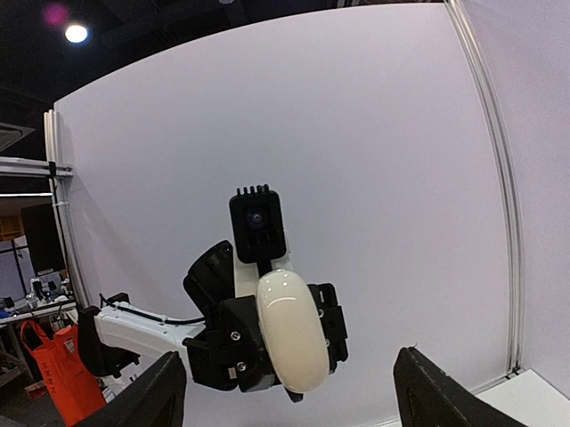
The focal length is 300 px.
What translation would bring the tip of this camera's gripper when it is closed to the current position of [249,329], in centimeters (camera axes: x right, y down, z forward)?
(-2.2, 1.2, 6.6)

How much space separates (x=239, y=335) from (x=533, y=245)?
0.649 metres

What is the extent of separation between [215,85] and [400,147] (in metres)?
0.401

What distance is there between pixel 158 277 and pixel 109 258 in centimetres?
13.4

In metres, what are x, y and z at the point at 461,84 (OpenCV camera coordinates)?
(0.389, -0.285, 0.557)

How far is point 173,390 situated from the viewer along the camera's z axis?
82mm

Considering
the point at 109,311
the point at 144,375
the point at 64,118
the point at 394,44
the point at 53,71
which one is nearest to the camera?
the point at 144,375

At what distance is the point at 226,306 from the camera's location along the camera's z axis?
18.7 cm

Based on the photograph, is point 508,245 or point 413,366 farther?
point 508,245

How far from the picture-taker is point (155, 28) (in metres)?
2.249

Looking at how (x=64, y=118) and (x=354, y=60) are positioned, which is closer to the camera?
(x=354, y=60)

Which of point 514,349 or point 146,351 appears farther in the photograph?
point 514,349

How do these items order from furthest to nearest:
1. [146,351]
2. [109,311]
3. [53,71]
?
[53,71] → [109,311] → [146,351]

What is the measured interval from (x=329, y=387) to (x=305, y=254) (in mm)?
322

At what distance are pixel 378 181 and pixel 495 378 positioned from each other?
2.023 feet

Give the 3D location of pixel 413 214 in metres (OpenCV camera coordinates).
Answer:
(0.258, 0.004, 0.582)

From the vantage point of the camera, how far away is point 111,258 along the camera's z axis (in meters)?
0.622

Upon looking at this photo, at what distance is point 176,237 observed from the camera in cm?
61.0

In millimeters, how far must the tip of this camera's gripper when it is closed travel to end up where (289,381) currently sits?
21

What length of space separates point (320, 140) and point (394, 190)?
179 millimetres

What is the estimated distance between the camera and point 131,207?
612 mm

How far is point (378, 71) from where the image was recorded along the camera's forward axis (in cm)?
56.6

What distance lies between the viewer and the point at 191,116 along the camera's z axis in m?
0.593

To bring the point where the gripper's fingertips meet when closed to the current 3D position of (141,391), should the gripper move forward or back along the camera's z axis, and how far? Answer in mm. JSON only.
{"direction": "back", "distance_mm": 28}

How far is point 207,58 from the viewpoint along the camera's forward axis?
1.913 ft

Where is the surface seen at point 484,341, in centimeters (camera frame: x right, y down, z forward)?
(48.3, 31.4, 59.0)

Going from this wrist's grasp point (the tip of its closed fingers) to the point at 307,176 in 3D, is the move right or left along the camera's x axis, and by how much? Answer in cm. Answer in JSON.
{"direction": "right", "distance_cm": 4.0}
